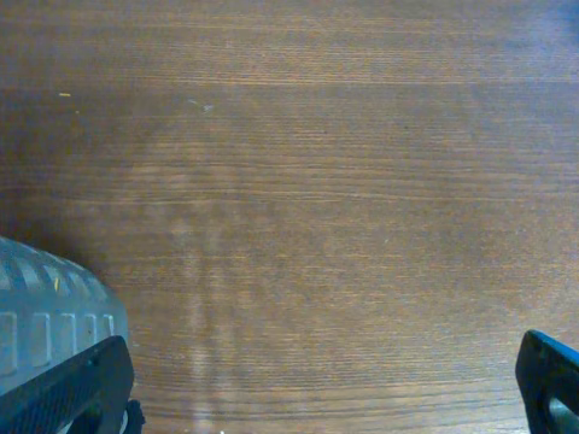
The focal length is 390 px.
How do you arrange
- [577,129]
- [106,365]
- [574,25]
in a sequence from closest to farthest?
[106,365], [577,129], [574,25]

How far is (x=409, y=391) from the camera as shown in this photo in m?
0.278

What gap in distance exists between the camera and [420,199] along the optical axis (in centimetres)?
30.9

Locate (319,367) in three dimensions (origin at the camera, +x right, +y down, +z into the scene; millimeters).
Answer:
(22, 111, 289)

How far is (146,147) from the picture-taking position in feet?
1.129

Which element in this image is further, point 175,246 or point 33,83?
point 33,83

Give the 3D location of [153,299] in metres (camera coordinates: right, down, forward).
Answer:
(-0.104, 0.064, 0.314)

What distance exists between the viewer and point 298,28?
0.355m

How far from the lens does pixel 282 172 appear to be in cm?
32.6

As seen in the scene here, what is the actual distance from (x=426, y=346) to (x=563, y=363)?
0.748 ft

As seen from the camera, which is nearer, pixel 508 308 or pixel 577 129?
pixel 508 308

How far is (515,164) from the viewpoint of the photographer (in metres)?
0.306

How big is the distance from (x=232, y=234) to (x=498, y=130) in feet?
0.780

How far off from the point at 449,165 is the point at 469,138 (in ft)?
0.102

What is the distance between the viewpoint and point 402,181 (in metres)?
0.314

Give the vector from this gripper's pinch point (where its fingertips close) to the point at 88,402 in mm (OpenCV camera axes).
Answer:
(-50, 5, -10)

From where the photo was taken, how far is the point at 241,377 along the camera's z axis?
29.3 centimetres

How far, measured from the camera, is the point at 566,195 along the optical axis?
0.971 feet

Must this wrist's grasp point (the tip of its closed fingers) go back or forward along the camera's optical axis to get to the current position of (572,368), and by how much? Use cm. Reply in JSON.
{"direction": "back", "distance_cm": 2.6}

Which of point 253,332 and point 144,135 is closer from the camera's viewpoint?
point 253,332

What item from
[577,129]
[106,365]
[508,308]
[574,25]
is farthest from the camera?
[574,25]

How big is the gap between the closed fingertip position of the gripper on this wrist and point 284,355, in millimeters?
211

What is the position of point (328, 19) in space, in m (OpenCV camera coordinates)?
(0.036, -0.180, 0.354)

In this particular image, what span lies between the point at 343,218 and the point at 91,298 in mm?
181

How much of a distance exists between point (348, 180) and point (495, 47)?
0.181 meters

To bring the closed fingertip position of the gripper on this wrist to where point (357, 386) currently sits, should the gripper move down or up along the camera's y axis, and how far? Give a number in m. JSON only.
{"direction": "down", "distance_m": 0.090}

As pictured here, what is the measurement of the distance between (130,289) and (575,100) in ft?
1.316
